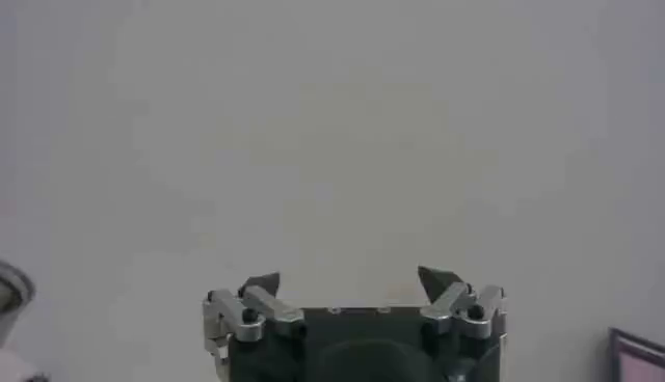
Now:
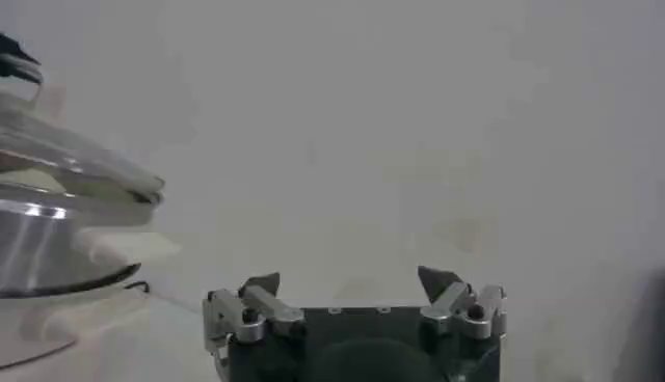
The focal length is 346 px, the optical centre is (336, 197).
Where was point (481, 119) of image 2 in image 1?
[418, 185]
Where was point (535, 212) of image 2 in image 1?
[478, 279]
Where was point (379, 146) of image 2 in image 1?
[315, 213]
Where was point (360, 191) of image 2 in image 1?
[295, 261]
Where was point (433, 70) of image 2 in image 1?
[368, 135]
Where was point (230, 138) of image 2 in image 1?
[157, 205]
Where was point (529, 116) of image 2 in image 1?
[465, 182]
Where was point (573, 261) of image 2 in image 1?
[519, 329]
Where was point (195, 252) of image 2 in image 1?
[111, 333]
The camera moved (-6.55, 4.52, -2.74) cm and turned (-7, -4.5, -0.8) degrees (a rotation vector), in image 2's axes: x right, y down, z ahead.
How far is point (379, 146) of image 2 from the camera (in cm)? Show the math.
Same point in image 1: (315, 213)
Lens distortion: small
Corrected for the turn = (315, 213) rotated by (7, 4.5, 0.8) degrees = (342, 171)
Shift in x = 342 - 379 = -37 px
Pixels from centre = 342 - 336 = 6 px
Depth = (focal length × move right - pixels from centre × move ahead) / shift = (346 × (-6.55) - 6 × (-2.74)) / (-37) = (-2266.3 - (-16.44)) / (-37) = -2249.86 / (-37) = 60.8 cm
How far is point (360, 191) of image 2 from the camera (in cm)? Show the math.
Same point in image 1: (295, 261)
Lens distortion: small
Corrected for the turn = (295, 261) rotated by (7, 4.5, 0.8) degrees = (322, 217)
Shift in x = 322 - 360 = -38 px
Pixels from centre = 322 - 336 = -14 px
Depth = (focal length × move right - pixels from centre × move ahead) / shift = (346 × (-6.55) - (-14) × (-2.74)) / (-38) = (-2266.3 - 38.36) / (-38) = -2304.66 / (-38) = 60.6 cm
